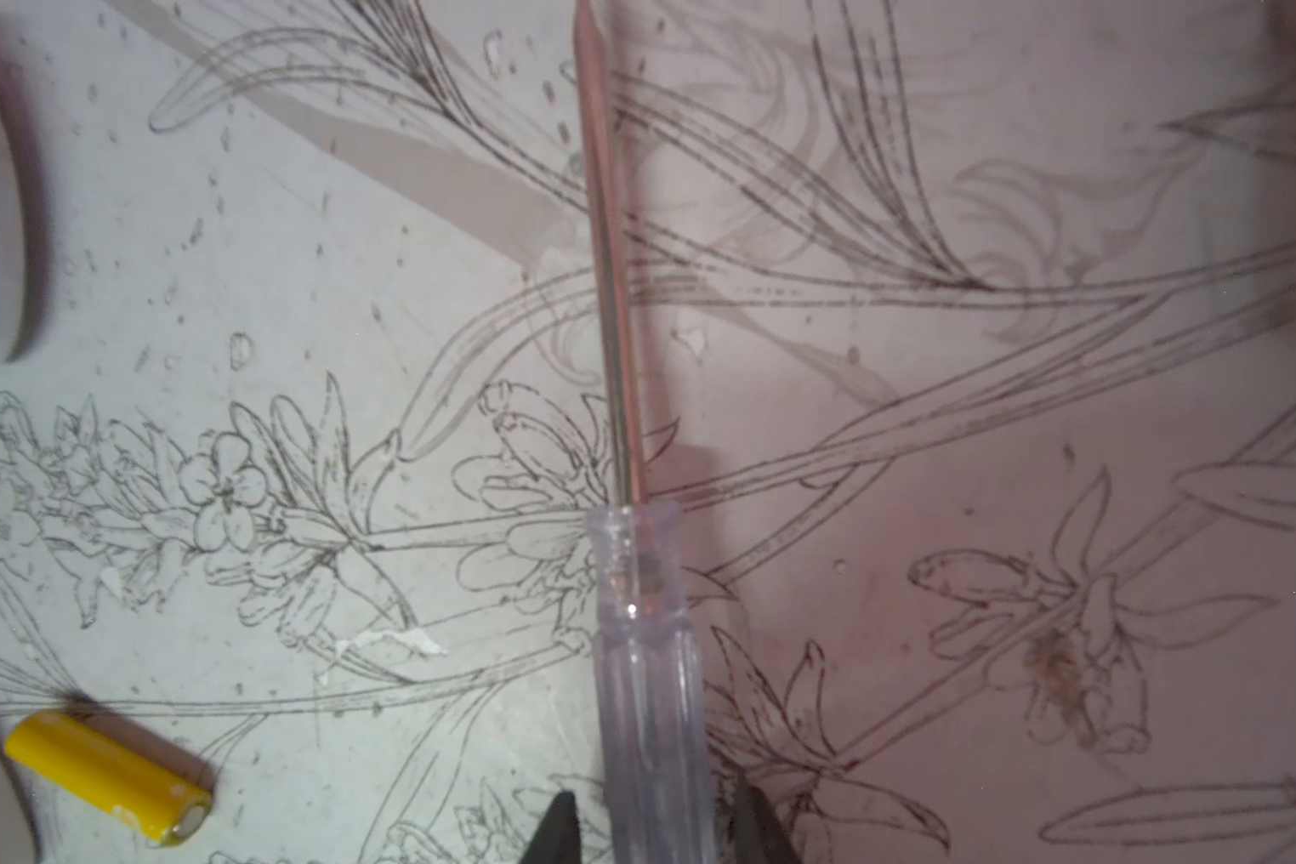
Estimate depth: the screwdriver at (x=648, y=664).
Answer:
9.2 cm
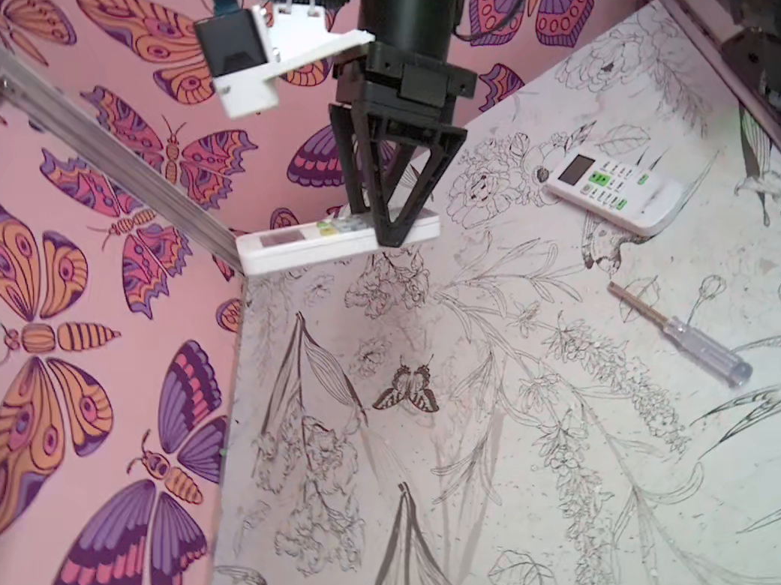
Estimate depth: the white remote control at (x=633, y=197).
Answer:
49.2 cm
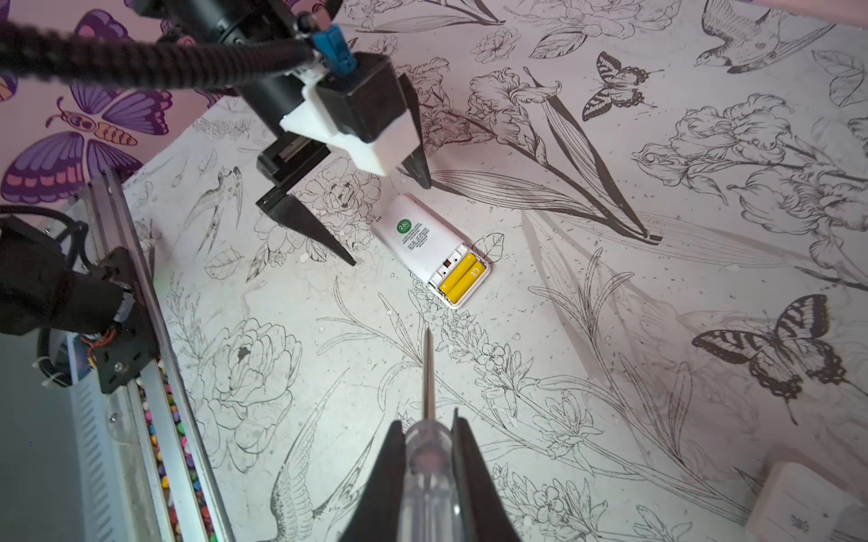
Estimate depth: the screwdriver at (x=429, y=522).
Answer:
6.1 cm
